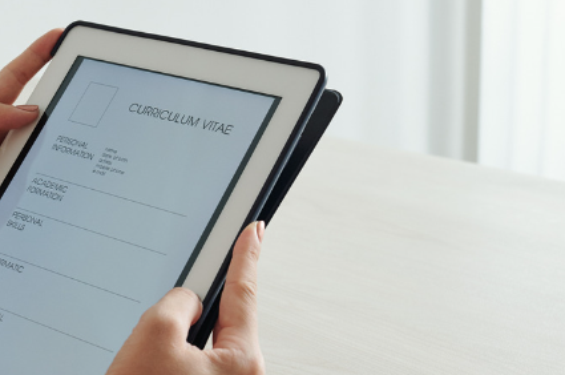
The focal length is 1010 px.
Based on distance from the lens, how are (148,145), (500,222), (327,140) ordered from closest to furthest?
(148,145), (500,222), (327,140)

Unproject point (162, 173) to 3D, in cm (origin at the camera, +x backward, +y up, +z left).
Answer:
(-56, 1, 7)

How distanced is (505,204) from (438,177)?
125 mm

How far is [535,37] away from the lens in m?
2.82

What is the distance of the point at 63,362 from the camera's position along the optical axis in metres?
0.53

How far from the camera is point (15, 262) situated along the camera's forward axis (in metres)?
0.58

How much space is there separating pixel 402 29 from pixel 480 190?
174cm

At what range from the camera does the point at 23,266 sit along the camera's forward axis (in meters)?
0.57

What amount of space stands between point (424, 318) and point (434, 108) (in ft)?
7.31

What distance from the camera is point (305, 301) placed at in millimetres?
802

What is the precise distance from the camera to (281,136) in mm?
547

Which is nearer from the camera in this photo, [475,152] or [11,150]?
[11,150]

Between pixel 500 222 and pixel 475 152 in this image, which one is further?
pixel 475 152

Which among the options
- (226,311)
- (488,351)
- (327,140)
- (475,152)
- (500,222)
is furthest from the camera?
(475,152)

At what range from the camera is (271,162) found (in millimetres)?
540

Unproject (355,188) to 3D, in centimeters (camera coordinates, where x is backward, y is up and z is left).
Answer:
(-113, 0, -8)

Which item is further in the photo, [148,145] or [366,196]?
[366,196]

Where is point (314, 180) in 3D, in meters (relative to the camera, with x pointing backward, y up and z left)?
(-1.16, 0.01, -0.03)

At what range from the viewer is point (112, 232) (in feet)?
1.83

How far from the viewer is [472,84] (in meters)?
2.97

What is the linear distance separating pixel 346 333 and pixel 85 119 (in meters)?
0.26

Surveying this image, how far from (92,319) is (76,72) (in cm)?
18

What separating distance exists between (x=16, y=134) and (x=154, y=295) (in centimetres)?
17
